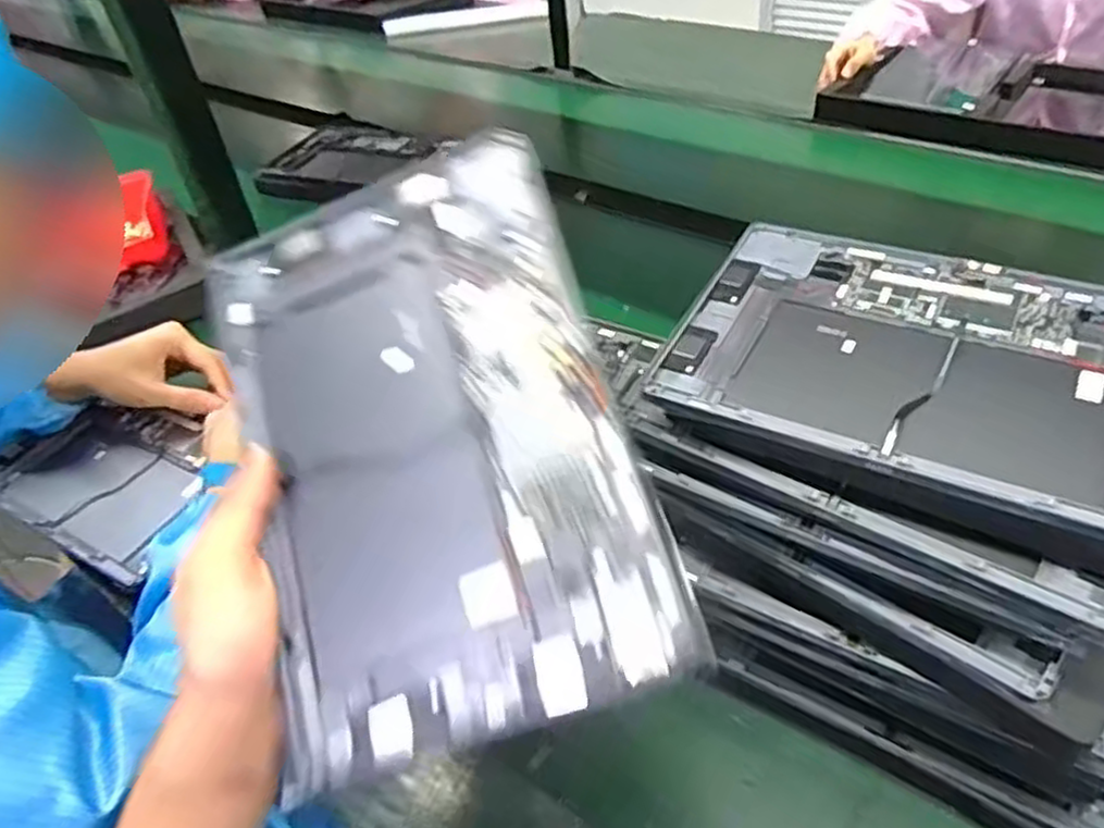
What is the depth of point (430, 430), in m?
0.340
